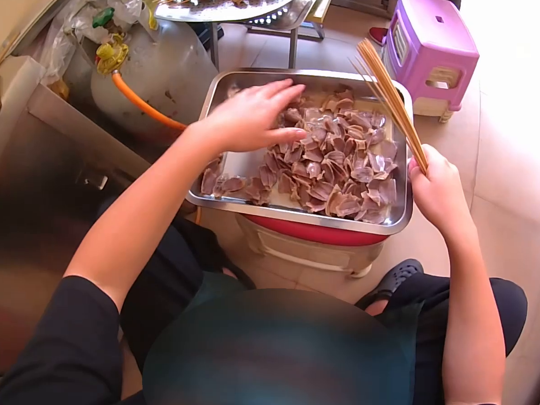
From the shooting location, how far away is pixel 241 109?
0.36 m

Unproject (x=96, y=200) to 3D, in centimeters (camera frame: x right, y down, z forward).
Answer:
(-39.4, -0.2, 54.7)

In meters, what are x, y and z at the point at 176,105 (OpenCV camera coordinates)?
(-0.207, -0.217, 0.573)

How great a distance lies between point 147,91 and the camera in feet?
1.73

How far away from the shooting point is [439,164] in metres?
0.31

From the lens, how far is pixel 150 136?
25.59 inches

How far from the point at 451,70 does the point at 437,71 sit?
48 millimetres

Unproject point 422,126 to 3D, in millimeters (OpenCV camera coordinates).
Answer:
(580, -282, 907)

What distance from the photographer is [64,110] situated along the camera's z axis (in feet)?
1.16

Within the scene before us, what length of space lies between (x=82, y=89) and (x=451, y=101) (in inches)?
47.24

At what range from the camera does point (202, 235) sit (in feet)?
2.19

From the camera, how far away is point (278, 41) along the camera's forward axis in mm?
1149

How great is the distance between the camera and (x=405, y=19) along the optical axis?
63.0 cm

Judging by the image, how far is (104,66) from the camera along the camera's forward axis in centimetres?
40.6
